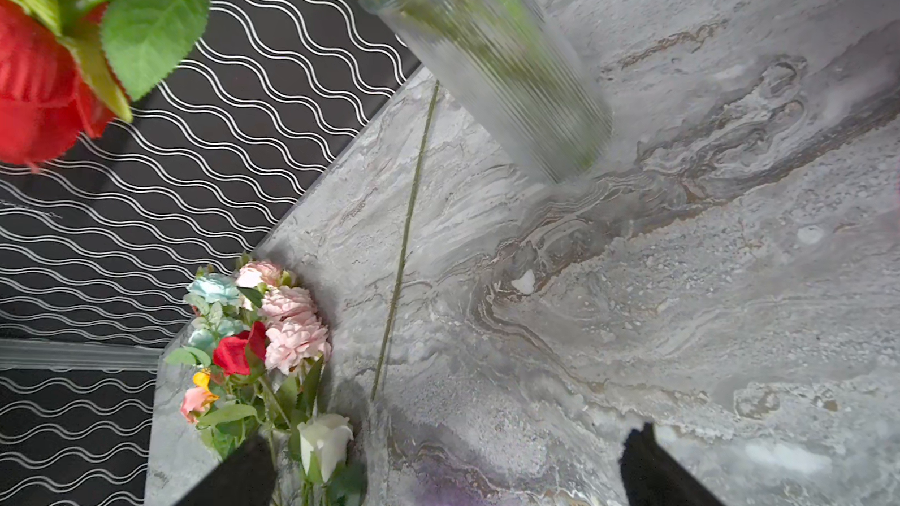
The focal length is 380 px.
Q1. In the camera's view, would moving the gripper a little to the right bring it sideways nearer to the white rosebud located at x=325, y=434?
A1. no

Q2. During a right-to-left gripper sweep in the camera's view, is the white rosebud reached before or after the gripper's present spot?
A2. after

